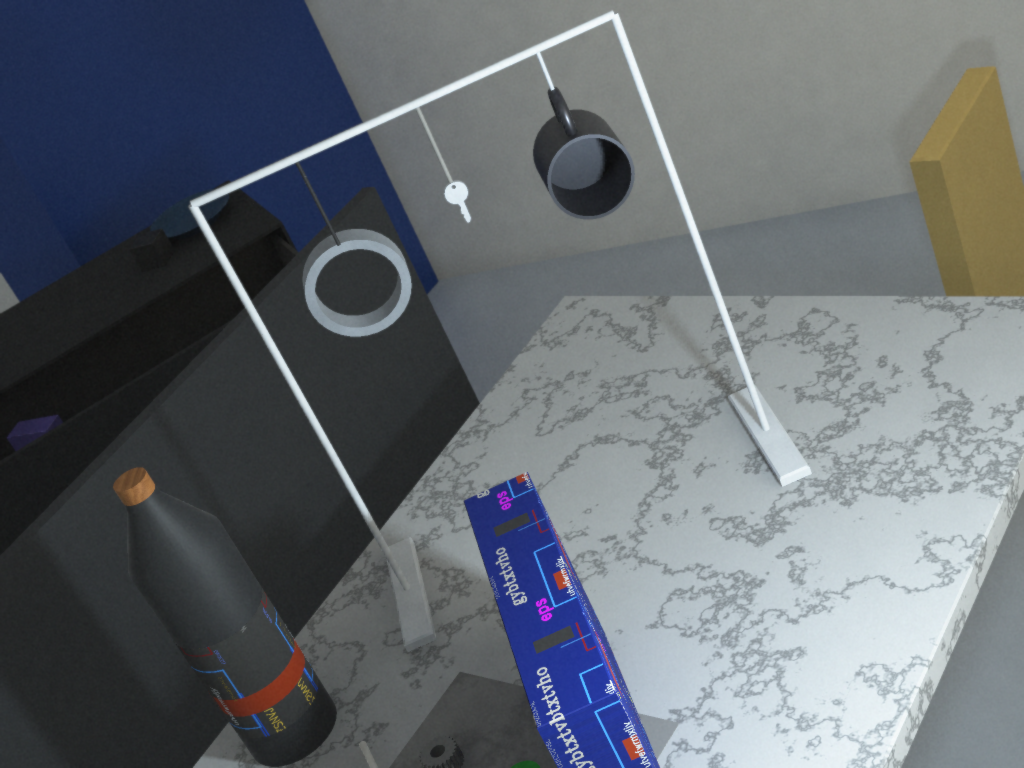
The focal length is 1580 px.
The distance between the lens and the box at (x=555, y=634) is 113 cm.
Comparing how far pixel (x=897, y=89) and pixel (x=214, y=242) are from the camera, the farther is pixel (x=897, y=89).
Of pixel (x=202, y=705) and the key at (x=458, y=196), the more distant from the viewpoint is pixel (x=202, y=705).
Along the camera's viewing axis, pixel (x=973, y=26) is 324 cm out.
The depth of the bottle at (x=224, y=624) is 134 cm.
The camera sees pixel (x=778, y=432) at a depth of 152 cm.
